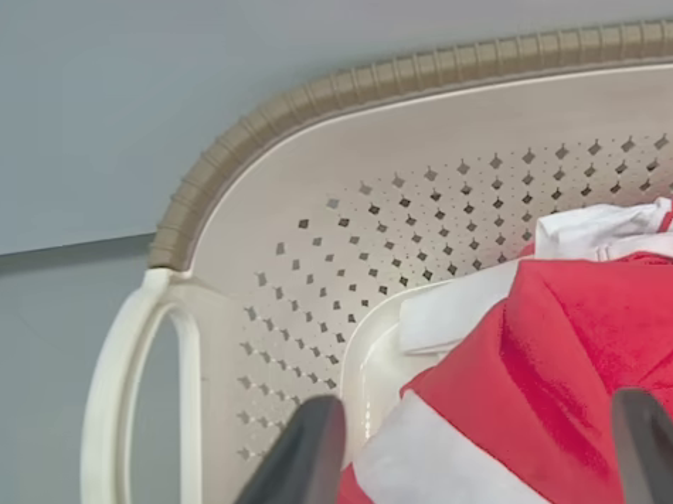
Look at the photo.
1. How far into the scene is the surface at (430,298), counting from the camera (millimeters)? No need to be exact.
Roughly 299 mm.
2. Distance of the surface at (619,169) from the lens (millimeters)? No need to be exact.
Roughly 237 mm.
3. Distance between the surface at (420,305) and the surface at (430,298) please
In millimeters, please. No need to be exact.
Roughly 5 mm.
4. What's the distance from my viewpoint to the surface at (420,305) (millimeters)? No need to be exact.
Roughly 299 mm.
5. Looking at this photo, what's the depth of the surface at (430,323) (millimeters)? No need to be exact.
Roughly 294 mm.
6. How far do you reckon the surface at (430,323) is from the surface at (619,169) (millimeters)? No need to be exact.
Roughly 103 mm.
